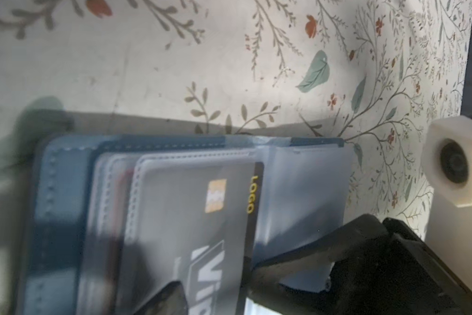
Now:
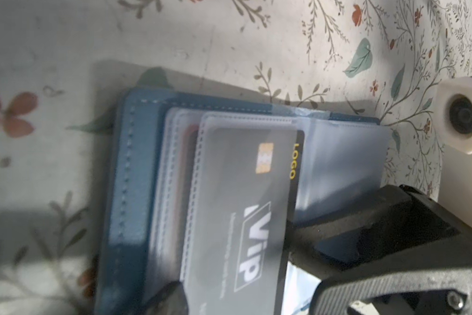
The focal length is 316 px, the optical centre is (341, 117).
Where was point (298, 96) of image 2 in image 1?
[242, 117]
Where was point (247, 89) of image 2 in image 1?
[176, 114]
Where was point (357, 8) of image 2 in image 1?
[311, 18]
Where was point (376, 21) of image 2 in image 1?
[333, 32]
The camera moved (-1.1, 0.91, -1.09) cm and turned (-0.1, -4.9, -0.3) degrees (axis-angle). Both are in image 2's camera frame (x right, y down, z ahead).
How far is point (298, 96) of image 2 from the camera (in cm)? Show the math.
In image 1: (242, 117)
Lens distortion: small
With the camera's turn undone = (242, 117) rotated by (0.1, 4.9, 0.3) degrees = (271, 116)
Disparity in x = 271 - 298 = -27 px
Pixels from centre = 271 - 341 = -70 px
Depth = (focal length * move right - pixels from centre * move ahead) / disparity = (316 * (-1.1) - (-70) * (-1.09)) / (-27) = (-347.6 - 76.3) / (-27) = -423.9 / (-27) = 15.7 cm
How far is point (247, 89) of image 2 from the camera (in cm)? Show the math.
In image 1: (176, 114)
Lens distortion: small
With the camera's turn undone = (176, 114) rotated by (0.1, 4.9, 0.3) degrees = (209, 113)
Disparity in x = 209 - 247 = -38 px
Pixels from centre = 209 - 341 = -132 px
Depth = (focal length * move right - pixels from centre * move ahead) / disparity = (316 * (-1.1) - (-132) * (-1.09)) / (-38) = (-347.6 - 143.88) / (-38) = -491.48 / (-38) = 12.9 cm
